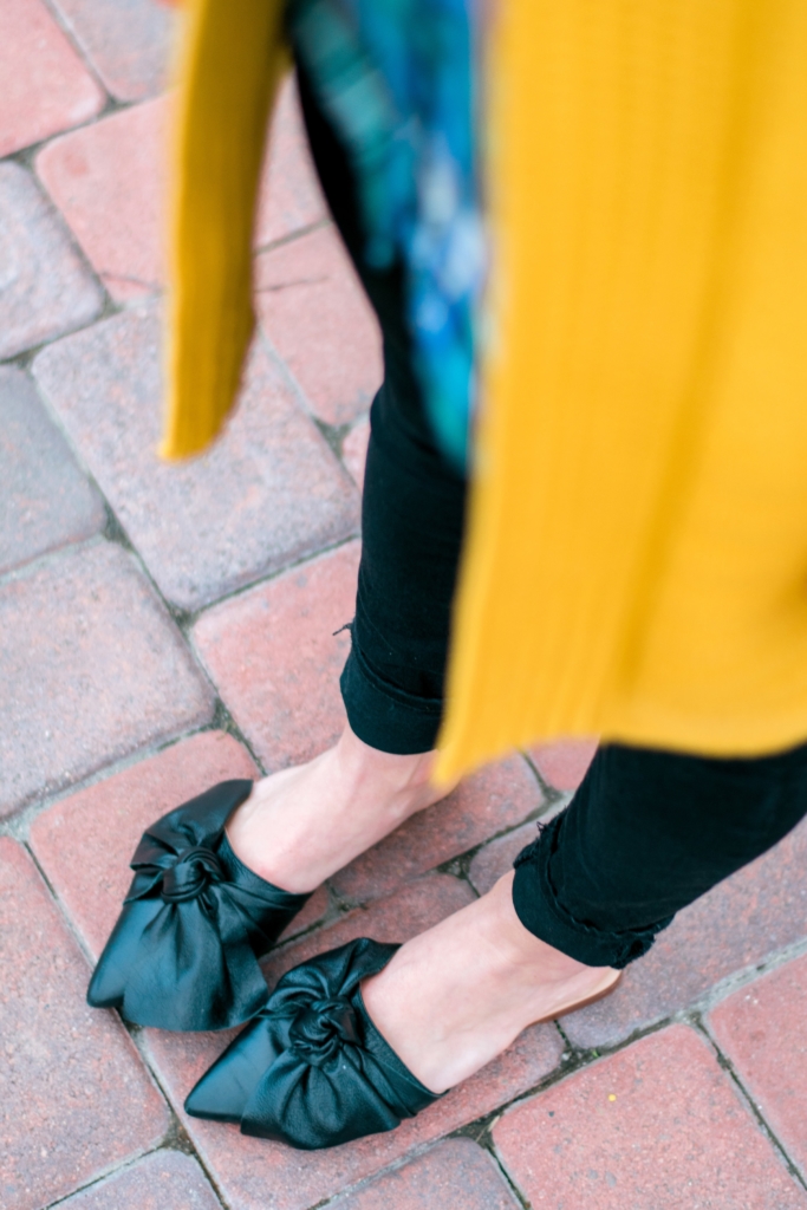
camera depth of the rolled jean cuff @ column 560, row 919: 103.8 centimeters
